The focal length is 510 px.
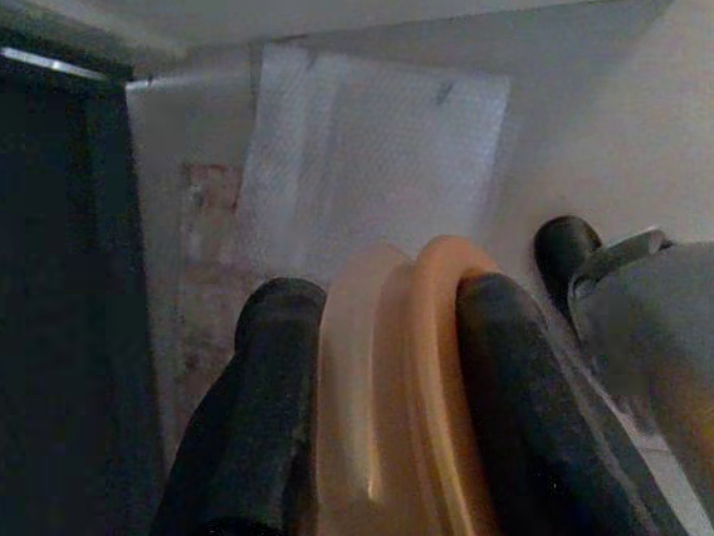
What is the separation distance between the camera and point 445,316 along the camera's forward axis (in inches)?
3.10

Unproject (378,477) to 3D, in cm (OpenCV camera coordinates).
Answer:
(0.3, 2.6, 6.2)

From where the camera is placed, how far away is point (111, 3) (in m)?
0.497

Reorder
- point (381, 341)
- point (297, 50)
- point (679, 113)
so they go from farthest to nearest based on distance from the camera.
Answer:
point (297, 50) > point (679, 113) > point (381, 341)

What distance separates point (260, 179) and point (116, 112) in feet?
0.720

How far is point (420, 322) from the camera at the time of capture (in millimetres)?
74

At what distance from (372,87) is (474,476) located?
22.70 inches

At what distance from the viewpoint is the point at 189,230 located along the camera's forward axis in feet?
2.304

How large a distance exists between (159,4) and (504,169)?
0.395 metres

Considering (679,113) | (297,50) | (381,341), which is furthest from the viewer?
(297,50)

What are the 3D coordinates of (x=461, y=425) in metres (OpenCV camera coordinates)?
(0.013, 0.020, 0.065)

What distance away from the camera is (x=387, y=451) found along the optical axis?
0.210ft

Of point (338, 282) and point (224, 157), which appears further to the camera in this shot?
point (224, 157)

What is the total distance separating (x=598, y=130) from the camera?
54.2 centimetres

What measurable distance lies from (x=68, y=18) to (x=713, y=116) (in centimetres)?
65.9

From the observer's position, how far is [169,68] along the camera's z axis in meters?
0.668

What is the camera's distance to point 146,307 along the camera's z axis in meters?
0.737

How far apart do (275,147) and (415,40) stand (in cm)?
20.6

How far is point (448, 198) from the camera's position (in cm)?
58.7

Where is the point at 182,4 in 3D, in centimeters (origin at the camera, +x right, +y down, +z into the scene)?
(-17.3, -26.2, 50.8)

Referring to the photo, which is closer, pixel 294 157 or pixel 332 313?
pixel 332 313

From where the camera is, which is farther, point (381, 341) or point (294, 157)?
point (294, 157)

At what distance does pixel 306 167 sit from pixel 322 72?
0.369 feet
